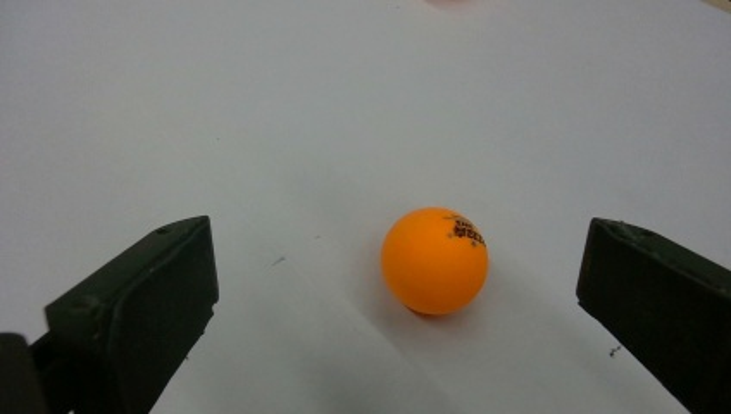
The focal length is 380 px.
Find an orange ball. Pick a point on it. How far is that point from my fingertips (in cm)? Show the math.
Where the fingertips would meet: pixel (394, 228), depth: about 11.2 cm
Orange ball: pixel (435, 261), depth: about 12.5 cm
Ahead = object depth - fingertip depth = 12.5 - 11.2 = 1.3 cm
Right of the fingertips: about 1.5 cm
Down from the fingertips: about 1.2 cm
Total distance = sqrt(ahead^2 + right^2 + down^2) = sqrt(1.3^2 + 1.5^2 + 1.2^2) = 2.3 cm
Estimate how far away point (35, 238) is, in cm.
15.3
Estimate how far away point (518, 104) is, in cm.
22.0
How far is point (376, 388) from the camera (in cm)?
13.5
